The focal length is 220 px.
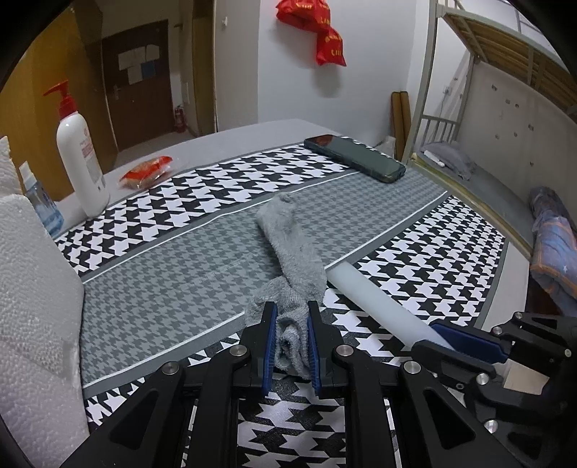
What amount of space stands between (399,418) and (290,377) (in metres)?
0.073

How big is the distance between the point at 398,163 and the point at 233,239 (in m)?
0.285

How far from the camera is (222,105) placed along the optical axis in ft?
4.781

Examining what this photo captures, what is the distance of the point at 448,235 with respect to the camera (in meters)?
0.211

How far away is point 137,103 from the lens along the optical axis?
2.185m

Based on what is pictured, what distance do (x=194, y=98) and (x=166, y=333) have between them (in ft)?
9.601

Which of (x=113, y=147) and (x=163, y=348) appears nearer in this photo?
(x=163, y=348)

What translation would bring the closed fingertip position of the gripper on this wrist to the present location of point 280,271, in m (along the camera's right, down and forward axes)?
(-0.007, -0.019, 0.039)

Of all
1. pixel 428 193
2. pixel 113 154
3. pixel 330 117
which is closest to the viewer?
pixel 428 193

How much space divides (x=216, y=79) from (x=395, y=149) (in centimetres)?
175.8

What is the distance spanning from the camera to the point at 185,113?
2.643 metres

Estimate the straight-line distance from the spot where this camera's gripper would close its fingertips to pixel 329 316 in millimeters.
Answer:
32

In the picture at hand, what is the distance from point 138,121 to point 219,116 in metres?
2.086

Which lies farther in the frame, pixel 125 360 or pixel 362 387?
pixel 125 360

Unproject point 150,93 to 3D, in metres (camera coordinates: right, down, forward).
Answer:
(-2.117, -2.378, 2.215)

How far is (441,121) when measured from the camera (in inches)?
41.96

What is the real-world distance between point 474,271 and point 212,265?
258mm

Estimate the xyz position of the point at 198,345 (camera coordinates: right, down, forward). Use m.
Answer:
(-0.059, 0.061, 0.125)

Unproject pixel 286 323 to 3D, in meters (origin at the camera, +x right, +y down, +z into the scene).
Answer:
(-0.002, 0.039, 0.115)

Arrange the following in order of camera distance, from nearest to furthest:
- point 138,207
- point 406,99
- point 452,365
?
point 452,365 < point 138,207 < point 406,99

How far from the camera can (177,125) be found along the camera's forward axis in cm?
273.0

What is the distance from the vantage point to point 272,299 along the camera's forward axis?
127 millimetres

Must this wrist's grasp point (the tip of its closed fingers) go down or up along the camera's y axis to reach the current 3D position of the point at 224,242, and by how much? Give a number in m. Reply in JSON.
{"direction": "up", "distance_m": 0.042}

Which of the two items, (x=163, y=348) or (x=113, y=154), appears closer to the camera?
(x=163, y=348)

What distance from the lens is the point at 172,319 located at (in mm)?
136

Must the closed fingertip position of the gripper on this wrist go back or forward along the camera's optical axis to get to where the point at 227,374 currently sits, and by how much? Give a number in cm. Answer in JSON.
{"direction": "back", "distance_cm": 6.5}

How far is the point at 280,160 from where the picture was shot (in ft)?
1.006
